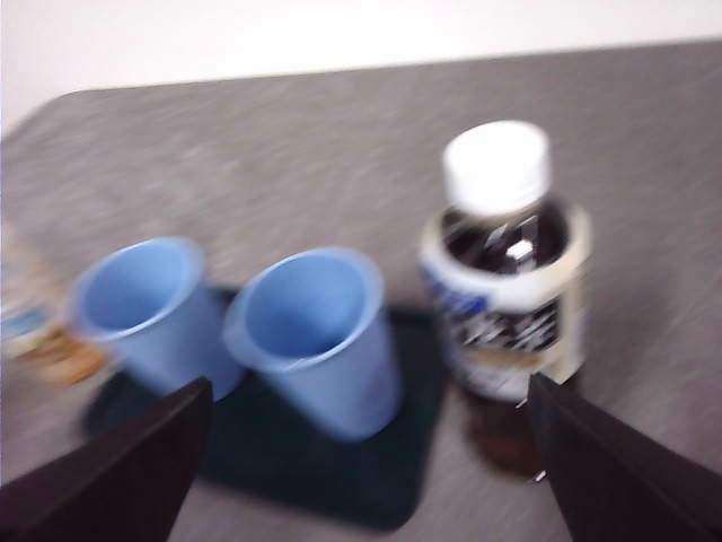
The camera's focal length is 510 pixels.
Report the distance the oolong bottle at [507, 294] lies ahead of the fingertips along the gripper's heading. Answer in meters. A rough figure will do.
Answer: 0.06 m.
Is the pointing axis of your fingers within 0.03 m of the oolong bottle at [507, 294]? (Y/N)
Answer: N.
